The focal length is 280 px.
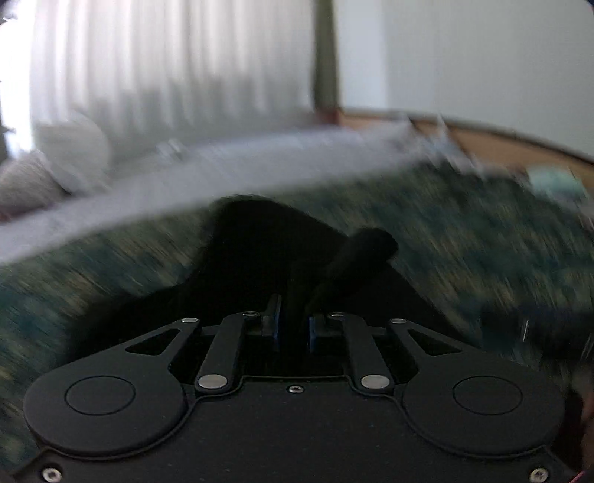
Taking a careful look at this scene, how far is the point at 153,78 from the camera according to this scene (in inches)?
48.83

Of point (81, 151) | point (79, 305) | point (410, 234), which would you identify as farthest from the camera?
point (81, 151)

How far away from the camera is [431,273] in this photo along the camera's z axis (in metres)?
0.307

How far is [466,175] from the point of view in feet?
1.996

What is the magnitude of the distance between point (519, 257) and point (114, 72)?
71.99 inches

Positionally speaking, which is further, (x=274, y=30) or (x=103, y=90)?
(x=274, y=30)

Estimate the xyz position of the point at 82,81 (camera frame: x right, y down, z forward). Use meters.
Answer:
(-1.201, -0.863, 1.040)

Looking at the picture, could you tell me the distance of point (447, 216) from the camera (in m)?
0.438

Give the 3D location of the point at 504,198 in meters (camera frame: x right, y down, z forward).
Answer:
(0.454, -0.078, 0.477)

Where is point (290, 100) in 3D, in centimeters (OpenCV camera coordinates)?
(-3.4, -87.7, 166.8)

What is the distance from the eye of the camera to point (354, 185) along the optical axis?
0.606 m

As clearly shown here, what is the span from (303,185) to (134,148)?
1.239 m

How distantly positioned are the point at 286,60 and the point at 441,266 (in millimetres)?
1713

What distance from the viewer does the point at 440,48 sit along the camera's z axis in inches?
35.03

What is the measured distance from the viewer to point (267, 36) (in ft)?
4.682

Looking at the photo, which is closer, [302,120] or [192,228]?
[192,228]

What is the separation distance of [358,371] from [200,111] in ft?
5.495

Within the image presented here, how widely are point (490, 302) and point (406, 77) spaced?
1256mm

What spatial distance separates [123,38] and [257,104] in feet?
3.159

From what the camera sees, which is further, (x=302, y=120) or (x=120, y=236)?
(x=302, y=120)

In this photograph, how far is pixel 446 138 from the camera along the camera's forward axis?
0.946 metres

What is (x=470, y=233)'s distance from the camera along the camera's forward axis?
379 millimetres

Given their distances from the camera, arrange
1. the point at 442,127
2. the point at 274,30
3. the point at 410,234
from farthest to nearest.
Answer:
the point at 274,30
the point at 442,127
the point at 410,234
